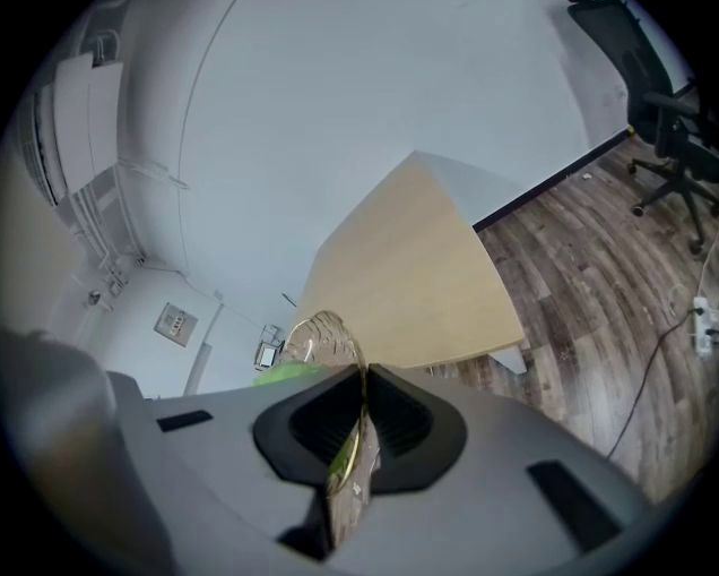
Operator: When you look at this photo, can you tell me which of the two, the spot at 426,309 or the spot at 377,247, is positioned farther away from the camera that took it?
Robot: the spot at 377,247
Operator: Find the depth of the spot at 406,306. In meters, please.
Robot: approximately 0.326 meters
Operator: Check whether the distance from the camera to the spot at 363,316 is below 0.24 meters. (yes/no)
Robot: no
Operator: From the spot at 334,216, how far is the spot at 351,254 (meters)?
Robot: approximately 0.542 meters
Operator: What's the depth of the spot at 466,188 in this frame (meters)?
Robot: approximately 0.827 meters
